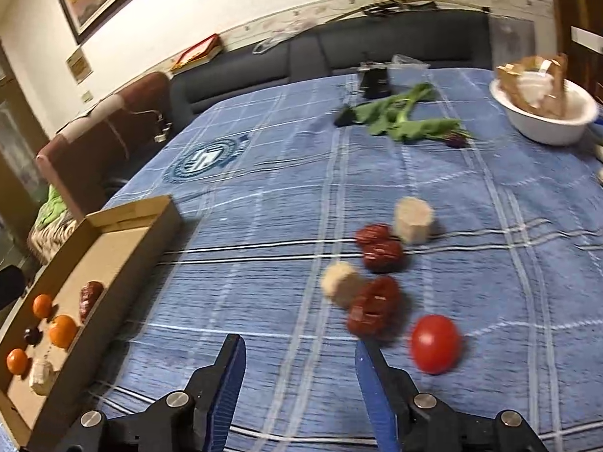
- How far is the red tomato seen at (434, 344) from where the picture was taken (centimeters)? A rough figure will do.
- 14 centimeters
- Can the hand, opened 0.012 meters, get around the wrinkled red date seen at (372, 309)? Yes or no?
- No
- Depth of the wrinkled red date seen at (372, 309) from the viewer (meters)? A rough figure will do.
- 0.16 meters
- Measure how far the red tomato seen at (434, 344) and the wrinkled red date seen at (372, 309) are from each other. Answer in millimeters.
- 41 millimeters
